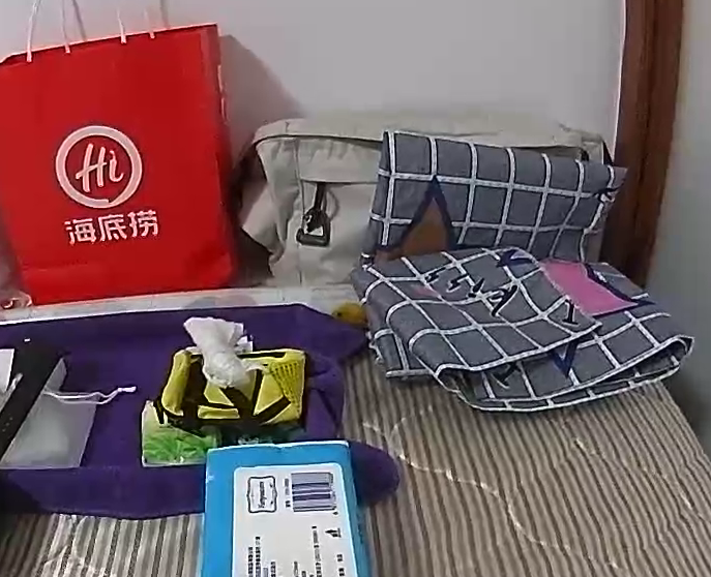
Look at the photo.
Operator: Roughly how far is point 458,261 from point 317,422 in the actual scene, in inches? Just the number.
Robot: 9.0
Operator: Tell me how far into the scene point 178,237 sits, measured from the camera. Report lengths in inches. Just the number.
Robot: 24.3
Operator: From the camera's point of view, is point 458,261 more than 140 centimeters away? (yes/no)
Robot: No.
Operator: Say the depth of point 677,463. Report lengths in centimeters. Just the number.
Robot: 46.5
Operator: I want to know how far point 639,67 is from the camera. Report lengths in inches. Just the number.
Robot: 26.8
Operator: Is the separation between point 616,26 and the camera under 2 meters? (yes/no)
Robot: Yes.
